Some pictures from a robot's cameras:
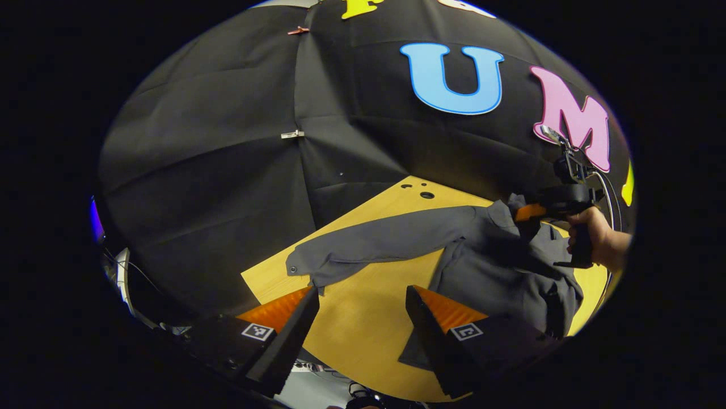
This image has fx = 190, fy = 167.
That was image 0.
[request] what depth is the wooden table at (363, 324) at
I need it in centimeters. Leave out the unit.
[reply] 23.7
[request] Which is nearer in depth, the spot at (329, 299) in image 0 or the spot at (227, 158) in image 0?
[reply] spot at (329, 299) in image 0
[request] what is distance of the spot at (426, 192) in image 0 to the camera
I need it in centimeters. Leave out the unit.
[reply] 66.7
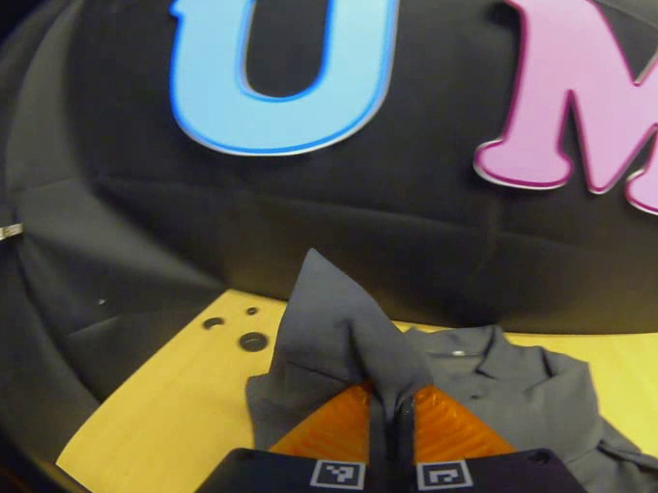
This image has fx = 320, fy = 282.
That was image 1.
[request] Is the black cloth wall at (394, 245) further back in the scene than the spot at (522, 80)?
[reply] yep
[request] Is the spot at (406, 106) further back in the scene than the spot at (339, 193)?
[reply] nope
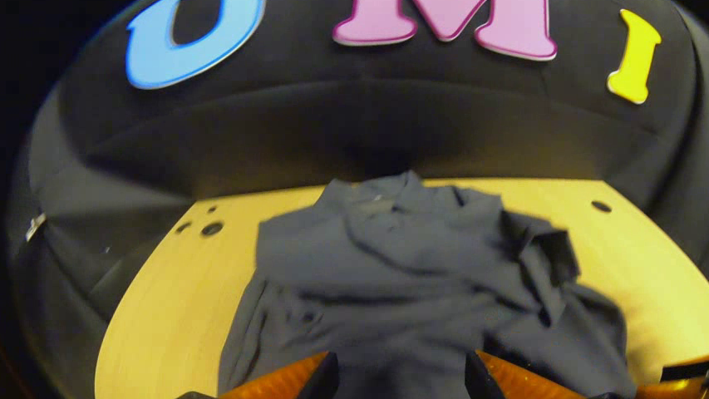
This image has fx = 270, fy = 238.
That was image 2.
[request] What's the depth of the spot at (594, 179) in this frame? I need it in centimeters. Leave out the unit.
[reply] 48.9
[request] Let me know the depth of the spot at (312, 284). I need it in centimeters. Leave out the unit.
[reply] 28.8
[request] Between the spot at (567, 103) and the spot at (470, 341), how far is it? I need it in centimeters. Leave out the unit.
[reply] 49.7
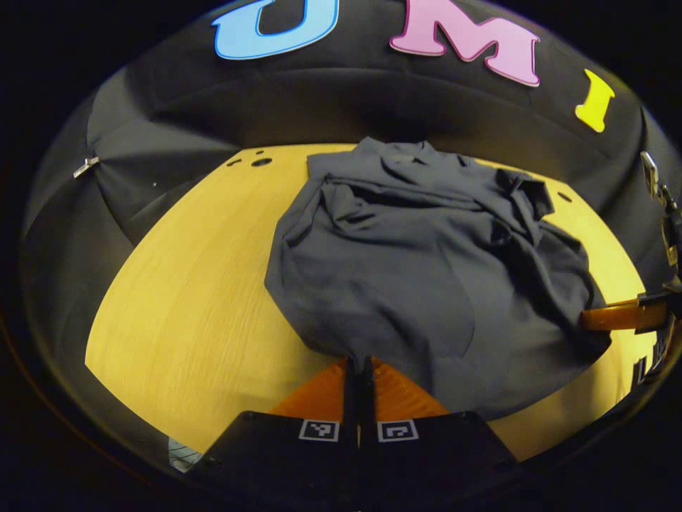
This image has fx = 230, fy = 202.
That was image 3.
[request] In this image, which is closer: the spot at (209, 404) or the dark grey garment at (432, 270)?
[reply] spot at (209, 404)
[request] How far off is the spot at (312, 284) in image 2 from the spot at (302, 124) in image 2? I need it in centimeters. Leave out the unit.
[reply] 30.8
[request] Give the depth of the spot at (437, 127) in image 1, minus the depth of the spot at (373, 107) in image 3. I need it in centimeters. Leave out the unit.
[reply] -13.5
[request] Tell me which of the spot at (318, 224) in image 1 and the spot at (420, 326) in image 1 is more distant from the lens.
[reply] spot at (420, 326) in image 1
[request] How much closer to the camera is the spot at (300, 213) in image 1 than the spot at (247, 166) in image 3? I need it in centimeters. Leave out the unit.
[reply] 7.4
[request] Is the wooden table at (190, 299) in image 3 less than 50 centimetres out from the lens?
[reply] yep
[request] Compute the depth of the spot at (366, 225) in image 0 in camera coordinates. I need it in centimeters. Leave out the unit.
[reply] 47.8
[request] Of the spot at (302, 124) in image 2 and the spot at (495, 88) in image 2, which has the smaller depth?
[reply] spot at (495, 88) in image 2
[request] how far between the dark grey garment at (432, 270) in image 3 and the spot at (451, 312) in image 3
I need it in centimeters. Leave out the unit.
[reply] 5.5
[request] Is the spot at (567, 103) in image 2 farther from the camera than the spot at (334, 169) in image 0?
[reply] nope
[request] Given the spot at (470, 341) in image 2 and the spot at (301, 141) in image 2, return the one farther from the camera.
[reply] spot at (301, 141) in image 2
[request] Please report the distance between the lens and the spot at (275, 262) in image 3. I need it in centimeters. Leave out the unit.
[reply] 24.4
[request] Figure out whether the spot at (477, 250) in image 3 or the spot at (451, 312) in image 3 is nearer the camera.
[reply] spot at (451, 312) in image 3
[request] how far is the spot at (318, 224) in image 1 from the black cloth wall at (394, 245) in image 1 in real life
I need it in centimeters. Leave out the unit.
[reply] 10.6
